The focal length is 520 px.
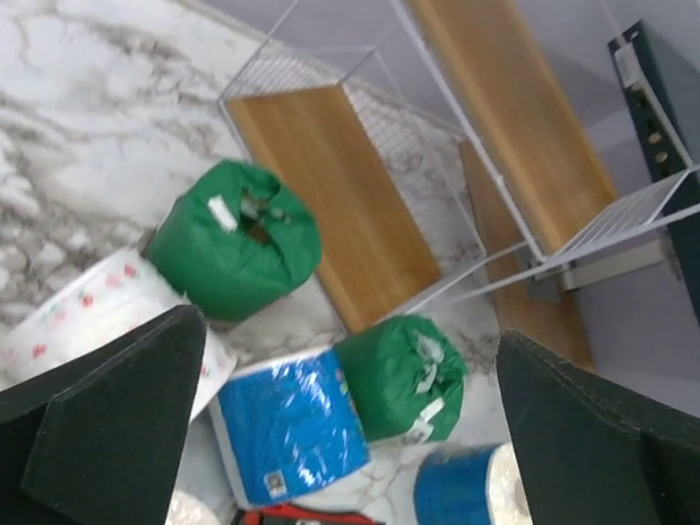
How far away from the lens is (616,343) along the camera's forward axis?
2.735ft

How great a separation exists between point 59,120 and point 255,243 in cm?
22.0

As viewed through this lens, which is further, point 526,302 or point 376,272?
point 526,302

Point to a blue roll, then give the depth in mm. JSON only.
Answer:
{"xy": [288, 425], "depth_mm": 376}

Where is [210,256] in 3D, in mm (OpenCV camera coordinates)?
(-100, -4, 373)

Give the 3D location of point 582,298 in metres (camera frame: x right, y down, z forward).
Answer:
(0.409, 0.064, 0.892)

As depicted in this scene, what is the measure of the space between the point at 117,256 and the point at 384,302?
0.326 m

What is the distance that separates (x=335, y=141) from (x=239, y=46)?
0.515 feet

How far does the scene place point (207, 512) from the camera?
31.7 cm

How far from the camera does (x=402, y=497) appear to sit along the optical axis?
53.7cm

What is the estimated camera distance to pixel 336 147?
2.123ft

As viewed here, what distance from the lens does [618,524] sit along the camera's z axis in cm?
7.5

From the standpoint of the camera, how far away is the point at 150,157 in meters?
0.498

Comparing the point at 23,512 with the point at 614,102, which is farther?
the point at 614,102

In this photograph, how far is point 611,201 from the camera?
1.654 feet

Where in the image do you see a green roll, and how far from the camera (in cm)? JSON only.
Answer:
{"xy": [404, 376], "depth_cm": 43.0}

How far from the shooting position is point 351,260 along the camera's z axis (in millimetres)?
595

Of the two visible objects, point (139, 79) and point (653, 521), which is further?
point (139, 79)

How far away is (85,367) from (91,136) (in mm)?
424
